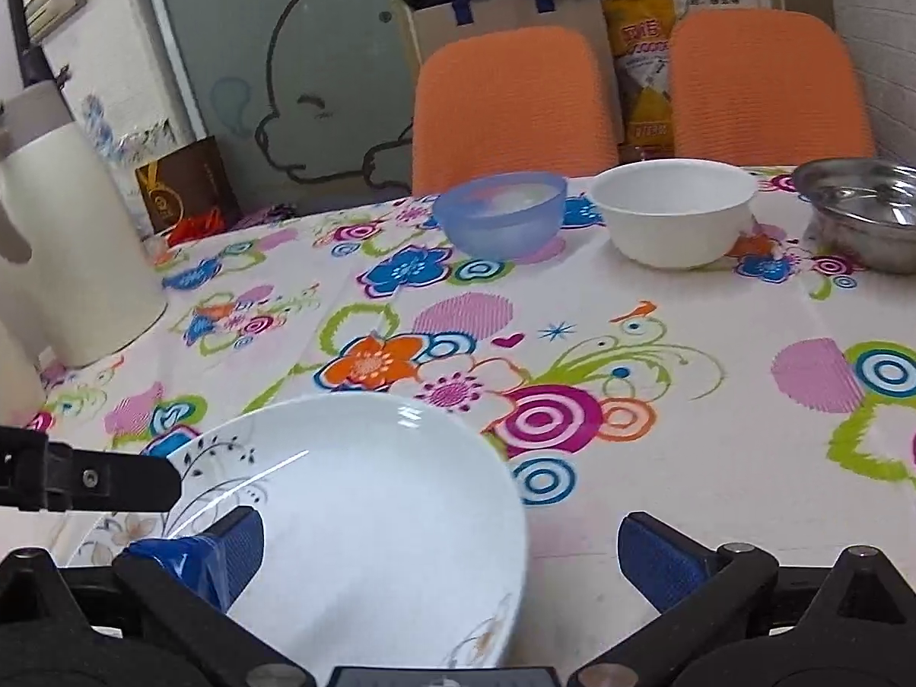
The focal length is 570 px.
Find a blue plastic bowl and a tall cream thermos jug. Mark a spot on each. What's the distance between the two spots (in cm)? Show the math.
Blue plastic bowl: at (507, 215), depth ≈ 36.1 cm
Tall cream thermos jug: at (47, 198), depth ≈ 37.3 cm
Difference in the image plane ≈ 37.6 cm
Depth difference = 37.3 - 36.1 = 1.2 cm
Straight-line distance = √(difference in the image plane² + depth difference²) = √(37.6² + 1.2²) = 37.6 cm
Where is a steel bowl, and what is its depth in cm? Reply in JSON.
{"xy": [879, 205], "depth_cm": 30.7}
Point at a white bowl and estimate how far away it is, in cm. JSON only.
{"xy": [664, 219], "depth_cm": 29.8}
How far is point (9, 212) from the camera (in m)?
0.36
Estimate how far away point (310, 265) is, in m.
0.49
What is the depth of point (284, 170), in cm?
166.9
